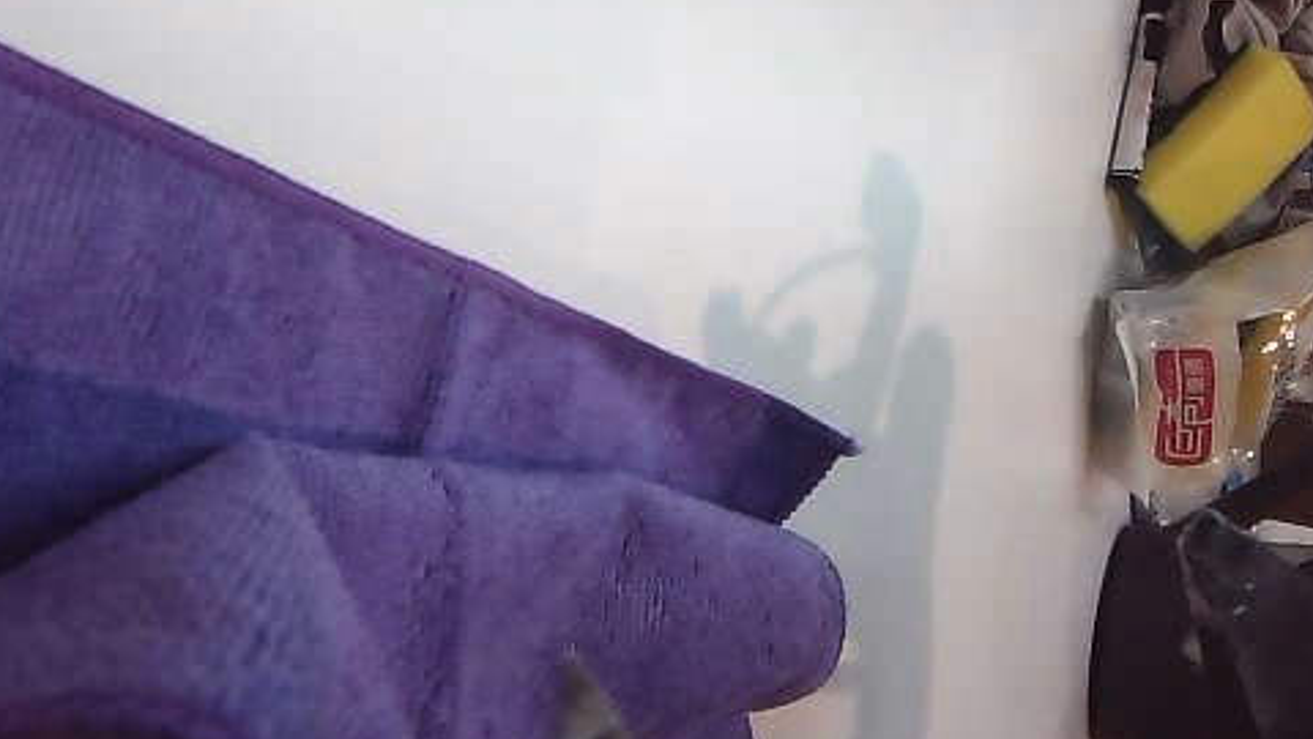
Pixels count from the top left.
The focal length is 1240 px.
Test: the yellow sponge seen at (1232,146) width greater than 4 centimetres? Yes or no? Yes.
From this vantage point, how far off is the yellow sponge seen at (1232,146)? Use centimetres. 70.1 centimetres.
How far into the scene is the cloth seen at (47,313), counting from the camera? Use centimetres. 16.5 centimetres.
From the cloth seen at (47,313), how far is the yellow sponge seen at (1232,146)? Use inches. 27.8 inches.
